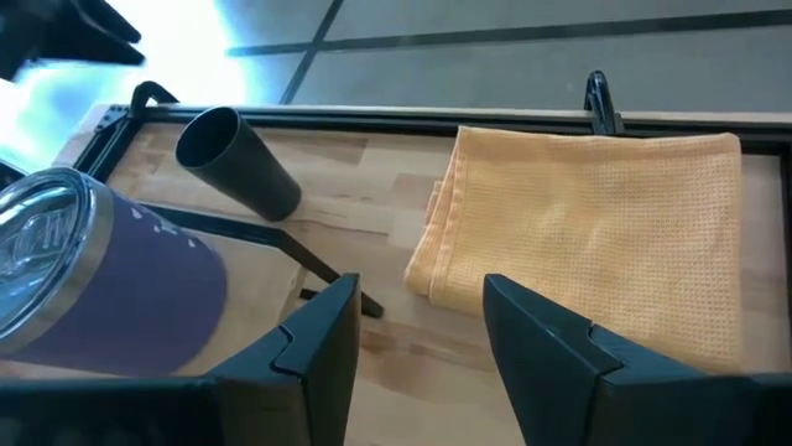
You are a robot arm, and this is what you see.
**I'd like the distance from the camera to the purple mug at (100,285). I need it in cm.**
19.8 cm.

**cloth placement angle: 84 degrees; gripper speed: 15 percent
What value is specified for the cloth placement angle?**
The cloth placement angle is specified as 84 degrees.

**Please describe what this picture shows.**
The picture shows a wooden surface with a folded orange cloth, a dark cylindrical cup and a purple tumbler with a clear lid, seen from above a pair of dark gripper fingers.

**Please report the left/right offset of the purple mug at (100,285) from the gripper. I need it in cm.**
15.7 cm left.

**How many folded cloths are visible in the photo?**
There is one folded cloth.

